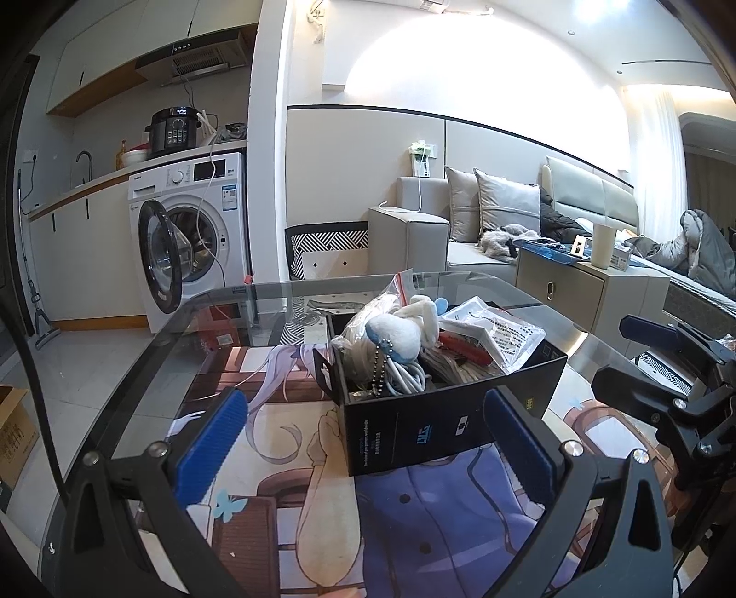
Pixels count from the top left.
### Tell me the distance between the camera and the spot at pixel (349, 468). Answer in inches. Answer in a sentence.
Its depth is about 6.8 inches.

### Give a pixel on the sofa, and its distance along the optical axis in inches.
(474, 254), 50.4 inches

